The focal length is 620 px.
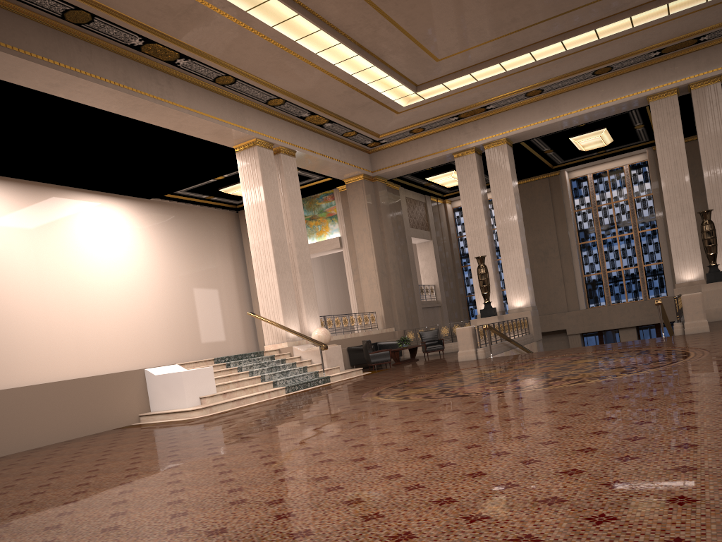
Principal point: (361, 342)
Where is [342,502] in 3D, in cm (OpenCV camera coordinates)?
(-11, 93, 362)

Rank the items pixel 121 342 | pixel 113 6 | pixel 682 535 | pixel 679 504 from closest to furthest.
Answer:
pixel 682 535 → pixel 679 504 → pixel 113 6 → pixel 121 342

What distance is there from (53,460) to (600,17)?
1462 cm

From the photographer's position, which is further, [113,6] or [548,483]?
[113,6]

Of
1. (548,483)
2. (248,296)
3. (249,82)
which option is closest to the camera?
(548,483)

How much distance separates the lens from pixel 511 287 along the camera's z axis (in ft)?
64.1

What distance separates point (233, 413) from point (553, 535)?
324 inches

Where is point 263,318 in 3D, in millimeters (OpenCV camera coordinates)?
(-2427, -590, 15440)

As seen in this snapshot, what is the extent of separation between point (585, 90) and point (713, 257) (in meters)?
6.07

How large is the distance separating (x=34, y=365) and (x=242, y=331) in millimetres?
8308

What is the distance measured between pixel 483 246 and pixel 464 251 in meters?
8.01

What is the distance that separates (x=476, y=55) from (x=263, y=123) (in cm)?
563

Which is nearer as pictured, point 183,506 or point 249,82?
point 183,506

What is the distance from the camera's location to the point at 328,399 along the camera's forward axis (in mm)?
10365

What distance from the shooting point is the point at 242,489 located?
173 inches

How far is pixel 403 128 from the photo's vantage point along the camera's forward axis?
777 inches

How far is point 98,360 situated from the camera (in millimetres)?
17580

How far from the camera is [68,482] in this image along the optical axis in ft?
19.2

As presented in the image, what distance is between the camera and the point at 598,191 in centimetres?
2492

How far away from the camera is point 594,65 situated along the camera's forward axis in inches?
666

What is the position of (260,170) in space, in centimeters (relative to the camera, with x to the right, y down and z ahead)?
(-257, -440, 1591)

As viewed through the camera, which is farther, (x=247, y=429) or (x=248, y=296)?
(x=248, y=296)

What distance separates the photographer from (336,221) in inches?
883
